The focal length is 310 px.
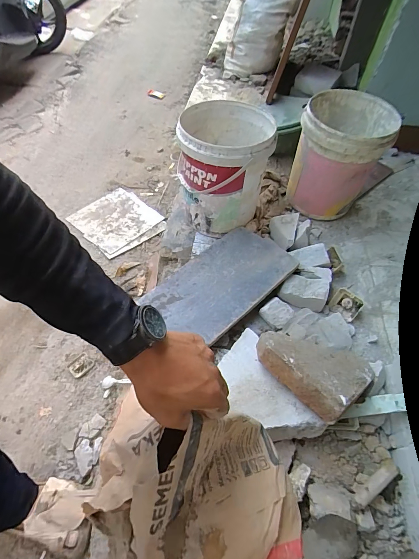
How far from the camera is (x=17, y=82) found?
219.8 centimetres

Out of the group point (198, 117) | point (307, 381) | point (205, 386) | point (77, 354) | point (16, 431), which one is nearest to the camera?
point (205, 386)

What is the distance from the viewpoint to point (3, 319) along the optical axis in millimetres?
1059

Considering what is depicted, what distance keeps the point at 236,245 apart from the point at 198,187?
23.7 centimetres

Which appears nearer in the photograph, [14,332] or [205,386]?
[205,386]

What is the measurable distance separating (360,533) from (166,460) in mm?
594

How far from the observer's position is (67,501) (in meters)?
0.491

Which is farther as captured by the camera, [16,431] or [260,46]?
[260,46]

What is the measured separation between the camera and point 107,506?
34.6 centimetres

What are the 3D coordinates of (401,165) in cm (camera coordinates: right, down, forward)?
(103.0, -61.4, 167.6)

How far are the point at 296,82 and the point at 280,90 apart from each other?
144 mm

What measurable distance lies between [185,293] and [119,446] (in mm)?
644

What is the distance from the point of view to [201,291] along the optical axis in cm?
100.4

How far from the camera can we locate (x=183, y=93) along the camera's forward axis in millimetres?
2222

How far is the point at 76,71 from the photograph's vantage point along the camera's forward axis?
7.302ft

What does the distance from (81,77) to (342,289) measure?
229.0 cm

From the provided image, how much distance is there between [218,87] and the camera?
198.3 centimetres

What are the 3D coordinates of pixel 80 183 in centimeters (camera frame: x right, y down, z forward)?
(-64.3, -47.9, 156.0)

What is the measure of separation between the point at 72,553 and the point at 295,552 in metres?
0.536

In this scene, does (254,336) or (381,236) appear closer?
(254,336)

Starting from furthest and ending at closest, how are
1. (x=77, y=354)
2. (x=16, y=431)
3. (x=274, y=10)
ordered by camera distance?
(x=274, y=10), (x=77, y=354), (x=16, y=431)

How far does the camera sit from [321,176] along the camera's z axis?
1150mm

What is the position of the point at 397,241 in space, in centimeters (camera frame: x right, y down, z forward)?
(75.9, -15.4, 126.2)
